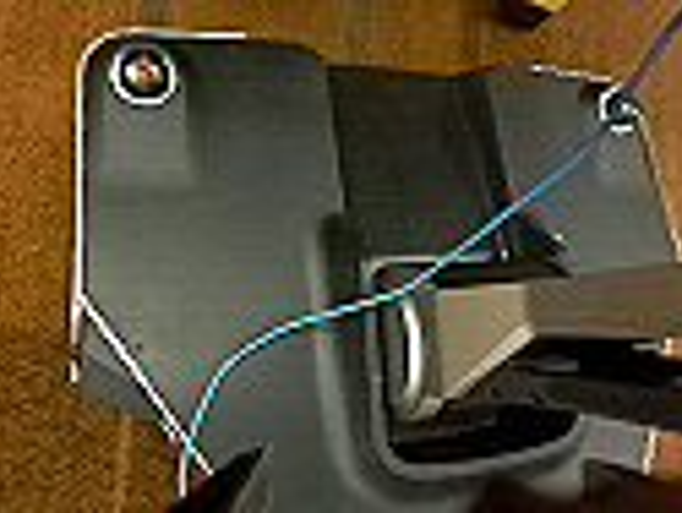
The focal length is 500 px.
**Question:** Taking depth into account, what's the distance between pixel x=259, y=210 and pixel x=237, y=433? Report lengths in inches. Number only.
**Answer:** 7.2

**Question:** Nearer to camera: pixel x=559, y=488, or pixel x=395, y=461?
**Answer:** pixel x=395, y=461

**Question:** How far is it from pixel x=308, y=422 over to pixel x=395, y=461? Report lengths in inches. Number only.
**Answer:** 2.9

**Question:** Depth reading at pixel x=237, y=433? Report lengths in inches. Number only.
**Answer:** 15.0

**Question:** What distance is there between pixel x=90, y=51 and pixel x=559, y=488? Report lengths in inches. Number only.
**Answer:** 22.4

